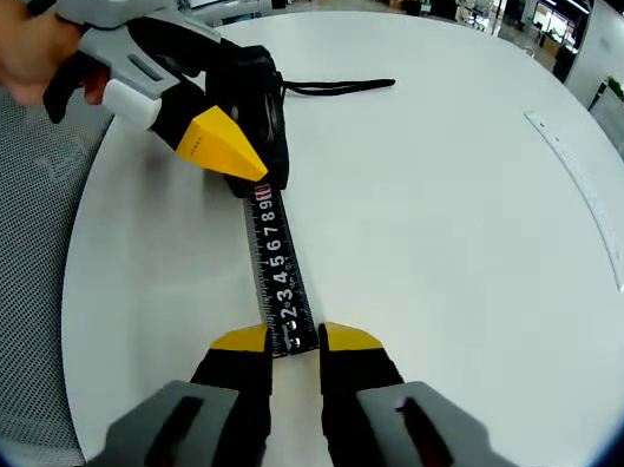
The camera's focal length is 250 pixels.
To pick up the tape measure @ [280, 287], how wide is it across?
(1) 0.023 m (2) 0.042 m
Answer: 1
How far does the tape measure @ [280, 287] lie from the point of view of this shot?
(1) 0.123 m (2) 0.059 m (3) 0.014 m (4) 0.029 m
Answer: 1
